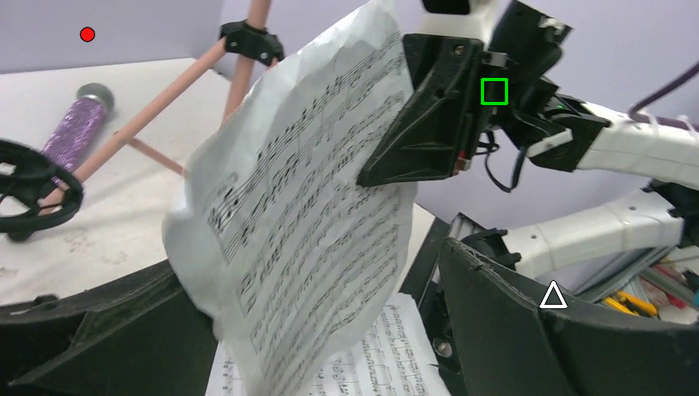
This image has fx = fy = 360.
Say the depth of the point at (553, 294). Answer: 8.6 cm.
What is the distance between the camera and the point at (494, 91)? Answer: 29.5 cm.
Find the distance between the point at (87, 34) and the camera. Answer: 63.2 cm.
